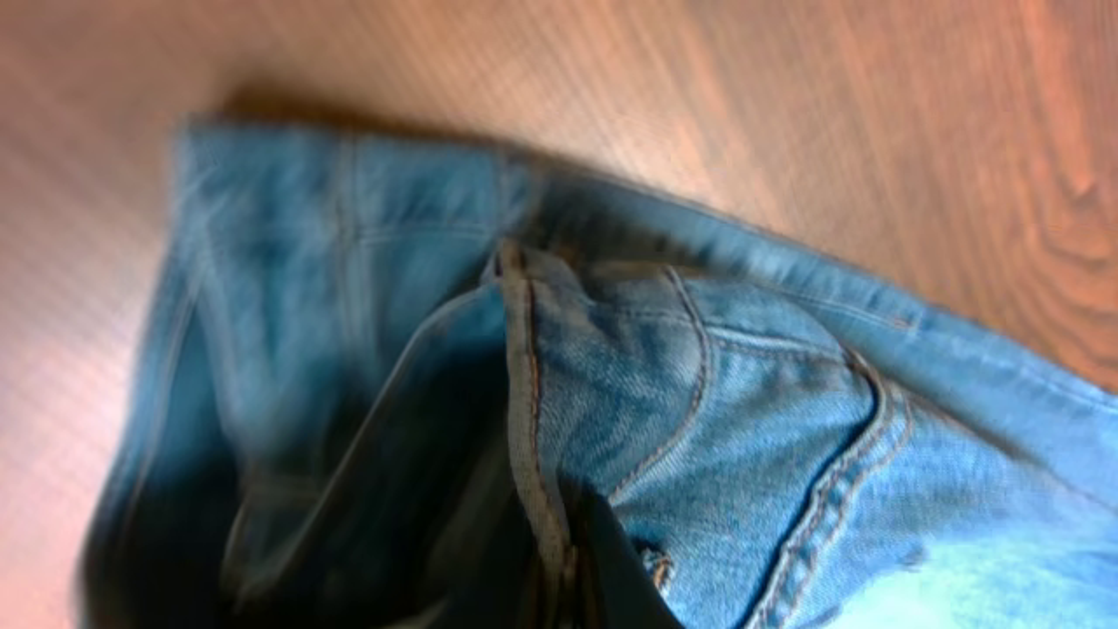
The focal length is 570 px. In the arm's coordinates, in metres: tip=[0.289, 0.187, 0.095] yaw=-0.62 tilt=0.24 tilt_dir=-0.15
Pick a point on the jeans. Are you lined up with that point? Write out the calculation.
Jeans: pixel (463, 329)
Where the gripper would land: (493, 312)
Error right in the image ~ -0.011 m
Error up in the image ~ 0.005 m, ignoring height (the point only appears below the landing spot because of the viewpoint)
Image right, in the arm's axes = (cos(yaw), sin(yaw)) = (cos(-0.62), sin(-0.62)) = (0.814, -0.581)
Image up, in the arm's axes = (-sin(yaw), cos(yaw)) = (0.581, 0.814)
Move = error right * image right + error up * image up = -0.011 * (0.814, -0.581) + 0.005 * (0.581, 0.814) = (-0.006, 0.010) m
New position = tip + move = (0.289, 0.187) + (-0.006, 0.010) = (0.283, 0.197) m
Distance to move = sqrt((-0.006)**2 + 0.010**2) = 0.012 m
Lined up (within 0.02 m)? 0.012 < 0.02, so yes
